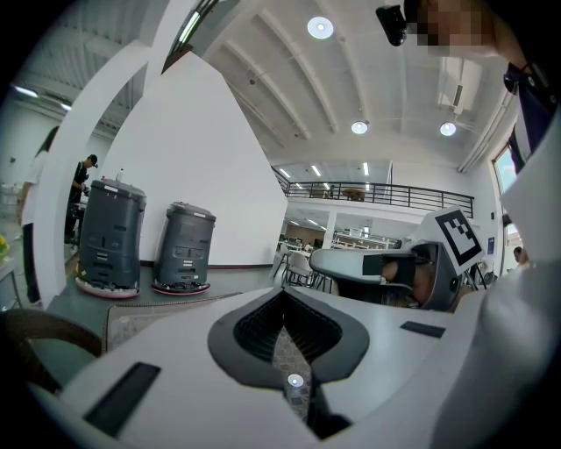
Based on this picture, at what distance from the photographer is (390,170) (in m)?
4.597

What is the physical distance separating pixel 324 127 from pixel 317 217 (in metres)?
4.290

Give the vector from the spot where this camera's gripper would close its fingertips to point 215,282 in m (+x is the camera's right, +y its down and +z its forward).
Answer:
(-1.045, 0.854, 1.717)

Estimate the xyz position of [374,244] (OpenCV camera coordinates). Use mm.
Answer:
(3497, 757, 4399)

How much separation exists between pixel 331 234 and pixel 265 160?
338.4 centimetres

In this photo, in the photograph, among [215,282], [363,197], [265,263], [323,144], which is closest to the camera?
[215,282]

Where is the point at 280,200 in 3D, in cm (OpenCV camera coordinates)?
(-3.7, -67.4, 368.8)

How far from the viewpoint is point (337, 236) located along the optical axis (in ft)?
16.168

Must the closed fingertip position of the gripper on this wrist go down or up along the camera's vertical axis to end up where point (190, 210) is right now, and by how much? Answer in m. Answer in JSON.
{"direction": "up", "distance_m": 0.195}

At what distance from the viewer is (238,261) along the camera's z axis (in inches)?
110.85

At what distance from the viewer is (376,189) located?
14.491 feet

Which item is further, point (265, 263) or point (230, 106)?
point (265, 263)

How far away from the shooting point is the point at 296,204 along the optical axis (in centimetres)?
585.5

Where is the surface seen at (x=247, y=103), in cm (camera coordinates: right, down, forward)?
(-149.3, -524.1, 443.5)

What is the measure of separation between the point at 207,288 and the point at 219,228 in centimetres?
113.8

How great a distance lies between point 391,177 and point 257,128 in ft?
22.460

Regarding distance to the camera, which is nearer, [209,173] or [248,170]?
[209,173]

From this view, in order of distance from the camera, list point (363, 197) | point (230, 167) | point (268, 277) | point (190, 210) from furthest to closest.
point (363, 197), point (268, 277), point (230, 167), point (190, 210)

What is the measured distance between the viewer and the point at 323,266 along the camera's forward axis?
0.409 ft

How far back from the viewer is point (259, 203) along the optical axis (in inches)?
119.58

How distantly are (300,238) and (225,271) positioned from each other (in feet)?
18.749

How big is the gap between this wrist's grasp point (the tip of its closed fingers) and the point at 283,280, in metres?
3.044

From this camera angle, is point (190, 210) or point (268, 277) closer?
point (190, 210)

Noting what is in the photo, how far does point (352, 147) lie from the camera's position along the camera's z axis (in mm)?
4856

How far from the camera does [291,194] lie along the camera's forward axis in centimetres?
653.4

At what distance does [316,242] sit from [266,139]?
6.450 metres

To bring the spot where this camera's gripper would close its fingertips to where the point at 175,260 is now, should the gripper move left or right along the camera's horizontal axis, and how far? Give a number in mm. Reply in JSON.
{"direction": "left", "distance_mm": 1133}
